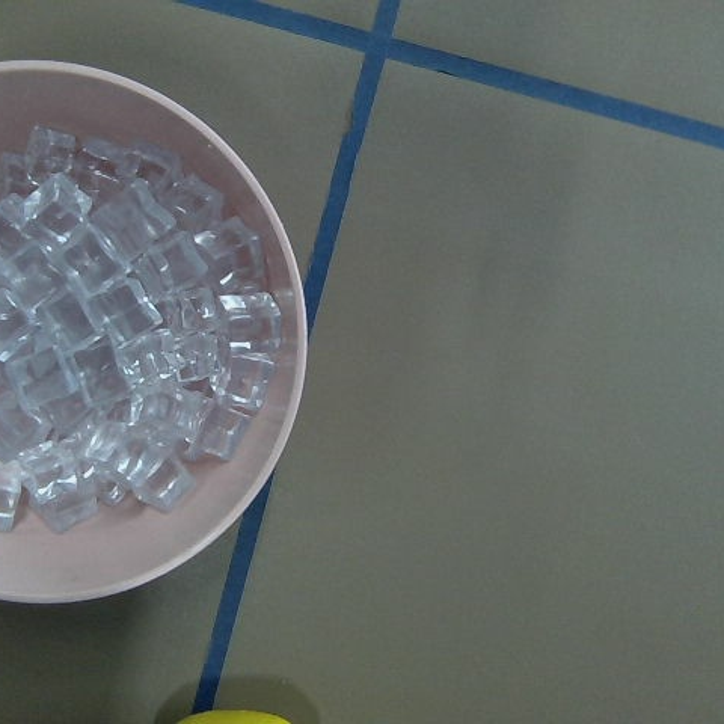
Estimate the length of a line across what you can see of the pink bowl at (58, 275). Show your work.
Actual span ≈ 20.0 cm
Edge pixels: (58, 62), (58, 601)
Apparent span = 601 − 62 = 539 px
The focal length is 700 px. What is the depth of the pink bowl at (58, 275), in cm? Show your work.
Depth = focal length × actual span ÷ apparent span = 700 × 20.0 ÷ 539 = 26.0 cm
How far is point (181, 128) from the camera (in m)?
0.263
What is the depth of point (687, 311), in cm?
35.3
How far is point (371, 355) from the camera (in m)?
0.355
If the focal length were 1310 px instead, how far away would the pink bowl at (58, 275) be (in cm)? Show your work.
Depth = focal length × actual span ÷ apparent span = 1310 × 20.0 ÷ 539 = 48.6 cm
